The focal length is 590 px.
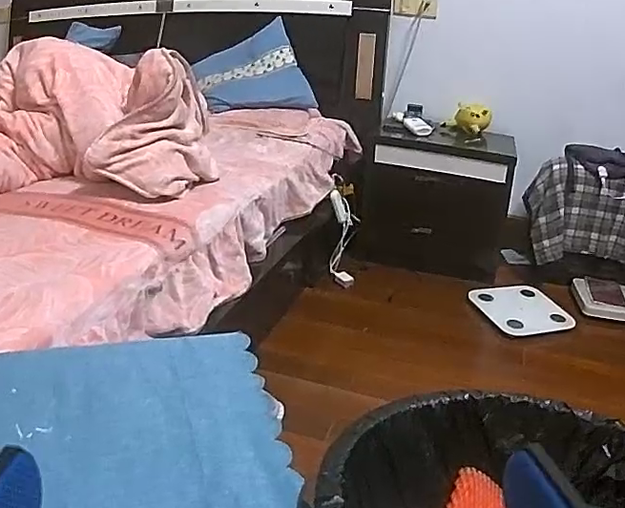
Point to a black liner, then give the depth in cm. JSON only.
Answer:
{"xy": [463, 421], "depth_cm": 56.6}

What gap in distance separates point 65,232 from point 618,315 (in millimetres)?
1720

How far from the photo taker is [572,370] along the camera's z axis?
5.109 ft

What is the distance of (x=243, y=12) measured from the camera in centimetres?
229.1

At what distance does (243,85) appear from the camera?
6.928 feet

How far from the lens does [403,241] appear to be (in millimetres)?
2072

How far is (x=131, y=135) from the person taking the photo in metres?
1.221

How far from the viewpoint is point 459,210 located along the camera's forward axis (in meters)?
1.967

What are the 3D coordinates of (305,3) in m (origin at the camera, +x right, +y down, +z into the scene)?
(-0.015, -1.006, 2.210)

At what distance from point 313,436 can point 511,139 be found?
1.397 m

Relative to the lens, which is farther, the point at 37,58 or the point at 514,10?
the point at 514,10

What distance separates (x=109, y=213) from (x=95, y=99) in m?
0.340

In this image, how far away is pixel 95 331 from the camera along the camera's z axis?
2.859ft

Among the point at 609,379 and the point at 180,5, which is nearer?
the point at 609,379

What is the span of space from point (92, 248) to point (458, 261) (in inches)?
53.93

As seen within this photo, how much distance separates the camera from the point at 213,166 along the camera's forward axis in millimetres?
1416

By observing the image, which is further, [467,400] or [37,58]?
[37,58]

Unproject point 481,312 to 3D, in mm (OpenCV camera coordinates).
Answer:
(544, 182, 1832)
